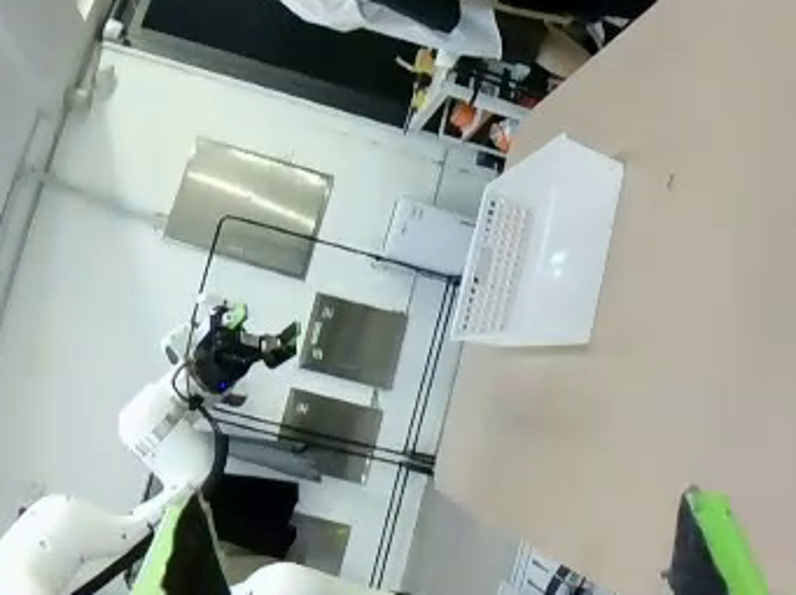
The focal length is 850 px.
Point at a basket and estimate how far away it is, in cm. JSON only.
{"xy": [507, 264], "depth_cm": 99.6}
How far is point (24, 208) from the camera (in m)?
3.773
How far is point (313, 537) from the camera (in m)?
4.044
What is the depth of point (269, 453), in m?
4.028
